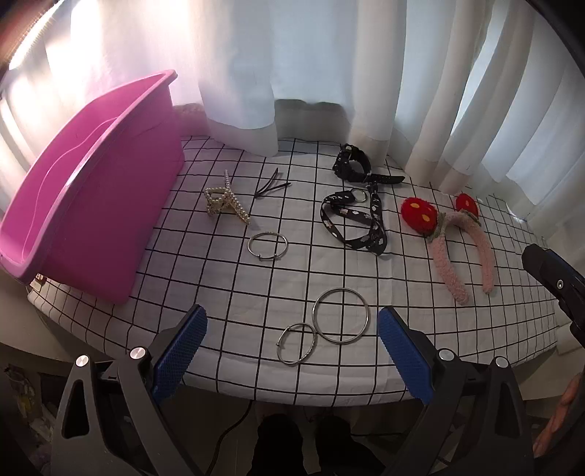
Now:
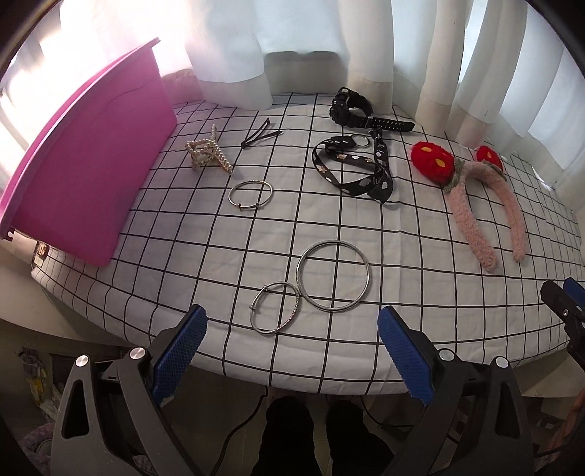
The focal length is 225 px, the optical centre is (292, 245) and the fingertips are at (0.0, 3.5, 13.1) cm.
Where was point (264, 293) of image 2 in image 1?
[287, 332]
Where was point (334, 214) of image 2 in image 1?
[340, 265]
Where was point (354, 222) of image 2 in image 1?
[355, 271]
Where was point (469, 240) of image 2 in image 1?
[446, 281]
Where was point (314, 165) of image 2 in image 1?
[321, 220]
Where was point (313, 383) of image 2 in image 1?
[329, 399]
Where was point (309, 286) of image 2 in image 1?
[323, 325]
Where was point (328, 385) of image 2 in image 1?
[340, 399]
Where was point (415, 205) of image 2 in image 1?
[403, 254]
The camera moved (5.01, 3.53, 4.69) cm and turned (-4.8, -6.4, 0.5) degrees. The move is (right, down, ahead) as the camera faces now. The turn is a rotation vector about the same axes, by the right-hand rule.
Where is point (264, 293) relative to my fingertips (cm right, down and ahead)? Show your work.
Same point in image 1: (287, 332)
Lens distortion: small
Corrected for the turn = (287, 332) rotated by (4.8, 6.4, -0.5) degrees = (313, 311)
Disparity in x = 313 - 264 = 49 px
Pixels from centre = 313 - 292 = 21 px
Depth = (focal length * move right - pixels from centre * move ahead) / disparity = (225 * 5.01 - 21 * 4.69) / 49 = (1127.25 - 98.49) / 49 = 1028.76 / 49 = 21.0 cm
Right of the camera = (x - centre x) * depth / focal length = (264 - 292) * 21.0 / 225 = -2.6 cm
Down from the camera = (y - centre y) * depth / focal length = (293 - 245) * 21.0 / 225 = 4.5 cm
From the fingertips = (right, down, depth) - fingertips = (-2.6, 4.5, 21.0) - (0.0, 3.5, 13.1) = (-2.6, 1.0, 7.9) cm
Would the fingertips close on that exact spot? no
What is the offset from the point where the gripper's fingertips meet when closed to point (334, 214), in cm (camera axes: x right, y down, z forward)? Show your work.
Same point in image 1: (340, 265)
Lens distortion: small
Corrected for the turn = (340, 265) rotated by (4.8, 6.4, -0.5) degrees = (367, 246)
Disparity in x = 367 - 334 = 33 px
Pixels from centre = 367 - 292 = 75 px
Depth = (focal length * move right - pixels from centre * move ahead) / disparity = (225 * 5.01 - 75 * 4.69) / 33 = (1127.25 - 351.75) / 33 = 775.5 / 33 = 23.5 cm
Right of the camera ~ 4.5 cm
Down from the camera ~ -3.4 cm
From the fingertips = (right, down, depth) - fingertips = (4.5, -3.4, 23.5) - (0.0, 3.5, 13.1) = (4.5, -6.9, 10.4) cm
Would the fingertips close on that exact spot? no
